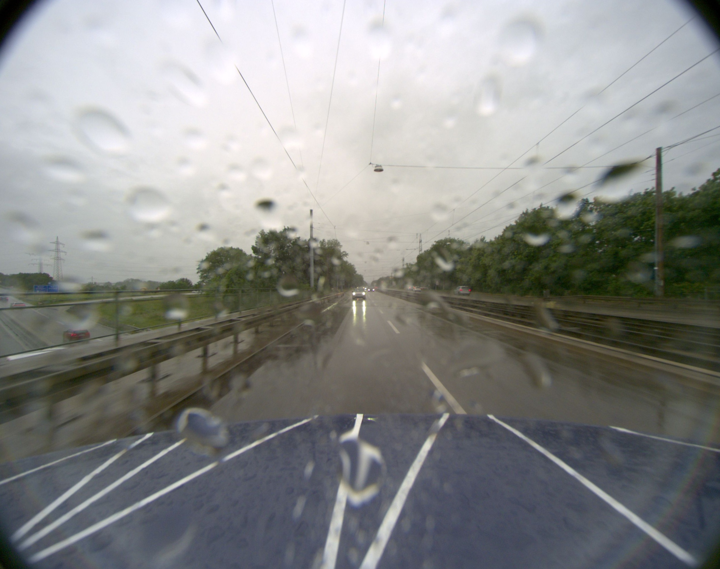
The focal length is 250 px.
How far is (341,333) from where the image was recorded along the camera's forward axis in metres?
8.92

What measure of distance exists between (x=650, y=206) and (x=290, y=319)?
33.3m

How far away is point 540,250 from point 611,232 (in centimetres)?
985

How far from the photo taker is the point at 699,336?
6487 millimetres

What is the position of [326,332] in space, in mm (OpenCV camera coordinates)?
(-1291, 1655, 9367)

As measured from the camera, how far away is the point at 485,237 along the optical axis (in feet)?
221

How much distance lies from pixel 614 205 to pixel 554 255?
693 centimetres

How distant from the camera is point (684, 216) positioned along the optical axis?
18.6 metres

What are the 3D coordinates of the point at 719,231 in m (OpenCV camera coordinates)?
(25.36, -4.00, 17.93)

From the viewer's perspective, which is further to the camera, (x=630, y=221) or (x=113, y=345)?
(x=630, y=221)

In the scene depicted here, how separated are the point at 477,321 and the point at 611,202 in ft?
99.4

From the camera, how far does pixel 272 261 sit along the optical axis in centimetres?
3629

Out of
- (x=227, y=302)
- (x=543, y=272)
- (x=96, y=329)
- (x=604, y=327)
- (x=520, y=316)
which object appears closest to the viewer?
(x=96, y=329)

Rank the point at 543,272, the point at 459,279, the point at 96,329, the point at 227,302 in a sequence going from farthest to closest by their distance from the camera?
1. the point at 459,279
2. the point at 543,272
3. the point at 227,302
4. the point at 96,329

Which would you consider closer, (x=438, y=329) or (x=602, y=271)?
(x=438, y=329)

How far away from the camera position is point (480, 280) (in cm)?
5092

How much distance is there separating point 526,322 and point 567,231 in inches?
1084

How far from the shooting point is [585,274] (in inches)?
1001

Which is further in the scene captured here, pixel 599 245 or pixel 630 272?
pixel 599 245

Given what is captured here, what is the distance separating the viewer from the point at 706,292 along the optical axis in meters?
19.5

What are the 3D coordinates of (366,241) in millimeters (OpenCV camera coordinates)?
(851, -7843, 42766)

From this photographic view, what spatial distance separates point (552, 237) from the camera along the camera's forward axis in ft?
114

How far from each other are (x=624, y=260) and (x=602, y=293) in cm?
342
